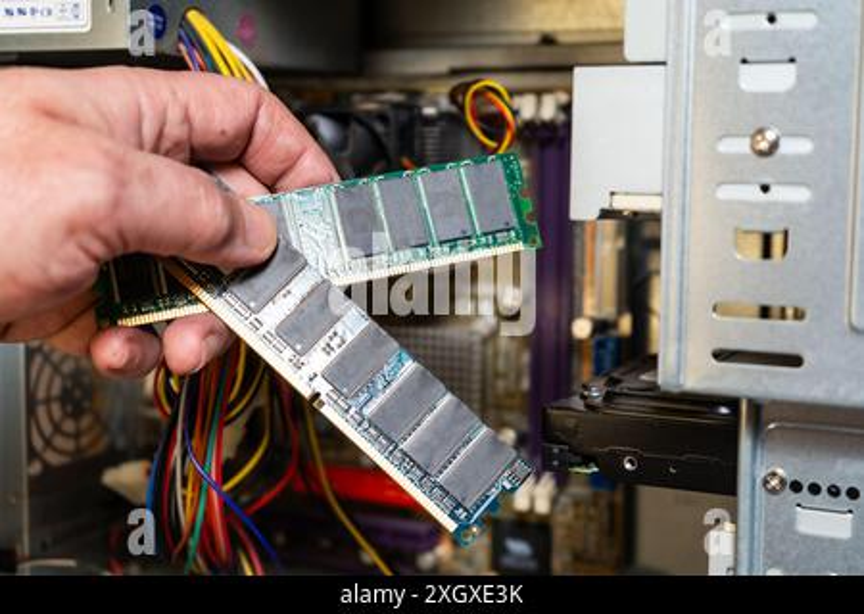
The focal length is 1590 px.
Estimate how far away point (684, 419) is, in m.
0.503
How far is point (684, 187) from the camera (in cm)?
45.7
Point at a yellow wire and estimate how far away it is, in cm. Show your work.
Location: (333, 497)
Edge pixels: (304, 403), (384, 574)
Span in pixels = √((384 − 304)² + (574 − 403)²) = 189 px
Actual span ≈ 7.6 cm
Distance from the camera = focal length × actual span ÷ span in pixels = 1590 × 7.6 ÷ 189 = 63.9 cm
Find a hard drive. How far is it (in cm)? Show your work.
Location: (644, 432)
Edge pixels: (546, 417), (736, 448)
Span in pixels = √((736 − 546)² + (448 − 417)²) = 193 px
Actual span ≈ 6.2 cm
Distance from the camera = focal length × actual span ÷ span in pixels = 1590 × 6.2 ÷ 193 = 51.1 cm
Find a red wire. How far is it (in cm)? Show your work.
Location: (219, 465)
Edge pixels: (221, 561), (233, 352)
Span in pixels = √((233 − 221)² + (561 − 352)²) = 209 px
Actual span ≈ 8.0 cm
Distance from the camera = focal length × actual span ÷ span in pixels = 1590 × 8.0 ÷ 209 = 60.9 cm
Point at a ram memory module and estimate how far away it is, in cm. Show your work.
Location: (361, 235)
Edge pixels: (100, 296), (523, 196)
Span in pixels = √((523 − 100)² + (296 − 196)²) = 435 px
Actual span ≈ 14.0 cm
Distance from the camera = focal length × actual span ÷ span in pixels = 1590 × 14.0 ÷ 435 = 51.2 cm
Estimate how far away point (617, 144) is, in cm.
47.5
